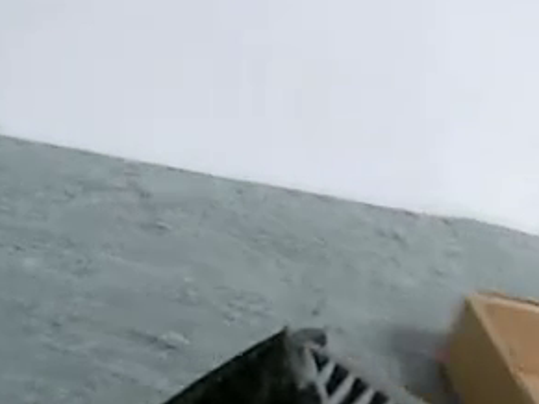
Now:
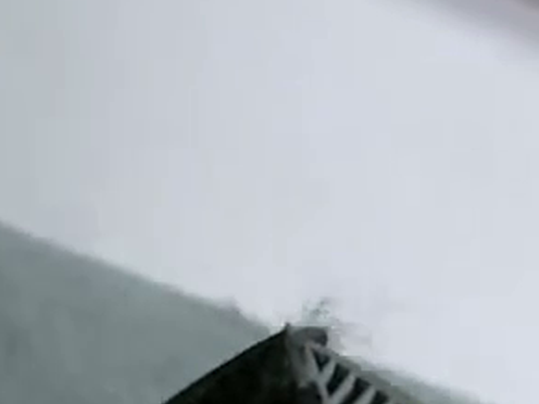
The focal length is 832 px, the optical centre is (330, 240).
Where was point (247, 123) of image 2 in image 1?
out of view
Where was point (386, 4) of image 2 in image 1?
out of view
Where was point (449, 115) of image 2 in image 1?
out of view
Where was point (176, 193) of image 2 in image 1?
out of view
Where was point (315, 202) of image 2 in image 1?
out of view
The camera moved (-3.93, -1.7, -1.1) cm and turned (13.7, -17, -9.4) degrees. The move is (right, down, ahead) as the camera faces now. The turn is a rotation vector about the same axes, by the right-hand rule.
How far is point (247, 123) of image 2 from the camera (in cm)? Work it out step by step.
Match in image 1: out of view, so can't triangulate
Depth ~ 44.8 cm
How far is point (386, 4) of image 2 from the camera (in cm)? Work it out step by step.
Match in image 1: out of view, so can't triangulate
Depth ~ 42.3 cm
